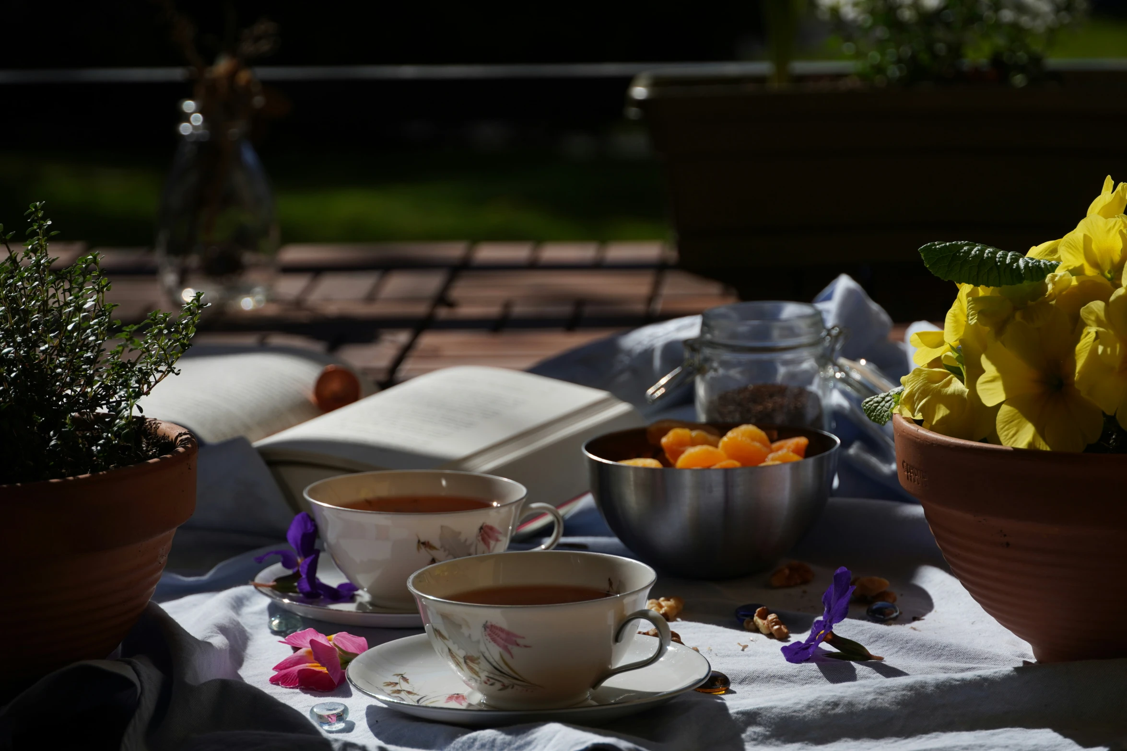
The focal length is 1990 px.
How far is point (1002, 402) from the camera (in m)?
0.806
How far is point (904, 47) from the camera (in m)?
1.721
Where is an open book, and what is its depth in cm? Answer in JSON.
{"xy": [458, 430], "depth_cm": 108.5}
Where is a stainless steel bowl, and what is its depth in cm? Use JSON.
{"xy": [709, 504], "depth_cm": 95.8}
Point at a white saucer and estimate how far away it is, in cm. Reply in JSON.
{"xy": [460, 701], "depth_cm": 81.4}
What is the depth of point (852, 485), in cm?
109.5
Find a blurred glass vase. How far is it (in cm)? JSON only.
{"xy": [216, 218], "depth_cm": 156.3}
